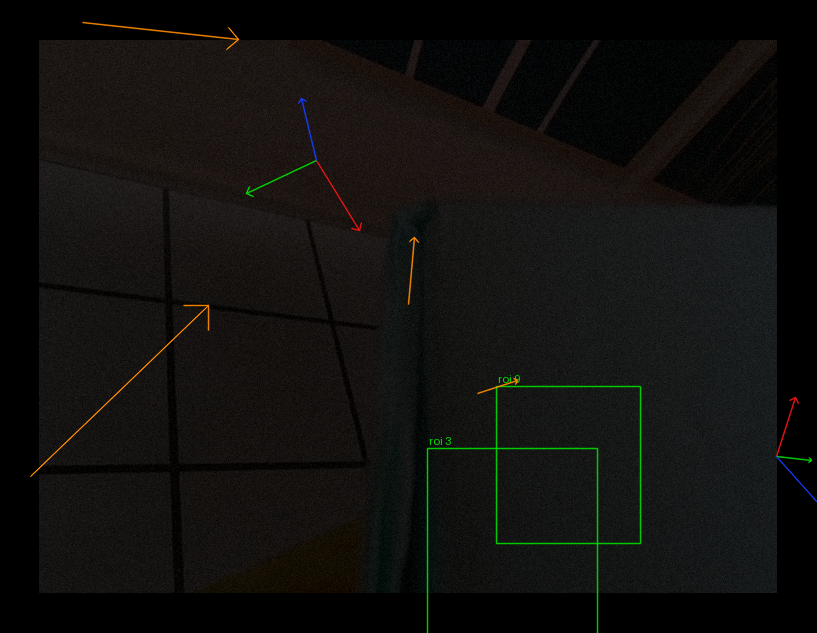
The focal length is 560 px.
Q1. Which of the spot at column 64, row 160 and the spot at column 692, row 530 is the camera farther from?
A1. The spot at column 64, row 160.

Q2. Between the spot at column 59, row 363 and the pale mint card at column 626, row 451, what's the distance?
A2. Around 26.2 centimeters.

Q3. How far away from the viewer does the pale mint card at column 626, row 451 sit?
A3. Around 6.8 centimeters.

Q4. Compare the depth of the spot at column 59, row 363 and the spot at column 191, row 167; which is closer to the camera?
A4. The spot at column 59, row 363.

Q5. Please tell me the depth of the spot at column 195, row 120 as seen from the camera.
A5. Around 36.9 centimeters.

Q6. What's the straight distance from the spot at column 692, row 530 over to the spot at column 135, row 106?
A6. Around 38.7 centimeters.

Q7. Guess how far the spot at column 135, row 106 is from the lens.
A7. Around 35.1 centimeters.

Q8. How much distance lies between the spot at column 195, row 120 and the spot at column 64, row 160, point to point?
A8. Around 8.3 centimeters.

